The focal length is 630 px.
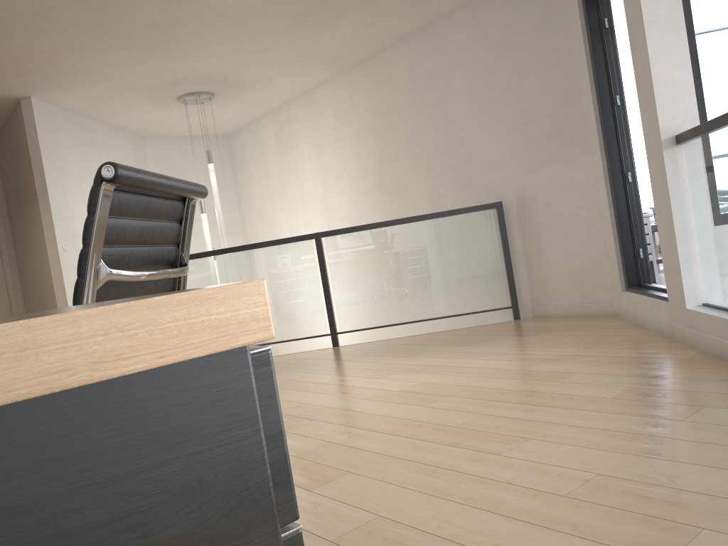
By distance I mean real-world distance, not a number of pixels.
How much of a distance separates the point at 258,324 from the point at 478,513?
150 centimetres

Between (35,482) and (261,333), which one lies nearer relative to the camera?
(35,482)

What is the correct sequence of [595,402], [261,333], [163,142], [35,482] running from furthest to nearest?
1. [163,142]
2. [595,402]
3. [261,333]
4. [35,482]

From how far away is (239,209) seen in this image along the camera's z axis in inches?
350

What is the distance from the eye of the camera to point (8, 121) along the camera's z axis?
637cm

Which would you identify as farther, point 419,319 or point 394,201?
point 394,201

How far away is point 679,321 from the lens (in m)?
3.44

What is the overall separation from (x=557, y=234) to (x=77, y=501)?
4949 mm

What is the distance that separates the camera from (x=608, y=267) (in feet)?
15.4

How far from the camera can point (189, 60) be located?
5.60 meters

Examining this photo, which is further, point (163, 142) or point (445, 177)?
point (163, 142)

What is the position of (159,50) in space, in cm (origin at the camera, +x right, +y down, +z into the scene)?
(-170, -185, 525)

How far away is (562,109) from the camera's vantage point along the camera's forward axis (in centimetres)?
479

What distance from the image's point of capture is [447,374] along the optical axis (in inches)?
142

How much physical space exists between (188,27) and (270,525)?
16.6 ft

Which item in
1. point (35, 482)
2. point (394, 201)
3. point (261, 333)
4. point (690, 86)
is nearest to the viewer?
point (35, 482)

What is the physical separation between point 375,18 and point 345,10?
38 cm

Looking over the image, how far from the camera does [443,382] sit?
3.40 metres

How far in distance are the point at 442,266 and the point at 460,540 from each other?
12.6ft

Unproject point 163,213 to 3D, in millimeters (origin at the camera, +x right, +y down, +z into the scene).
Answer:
(-456, -135, 1437)

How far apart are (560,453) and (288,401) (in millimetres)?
1840

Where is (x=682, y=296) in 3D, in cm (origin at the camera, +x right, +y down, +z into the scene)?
(168, 12, 333)

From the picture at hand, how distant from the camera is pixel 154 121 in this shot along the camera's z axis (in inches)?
294
